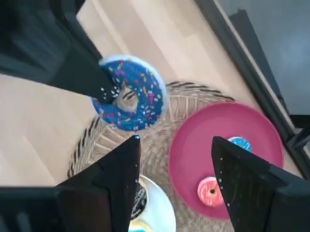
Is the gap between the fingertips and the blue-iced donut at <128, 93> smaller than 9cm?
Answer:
Yes.
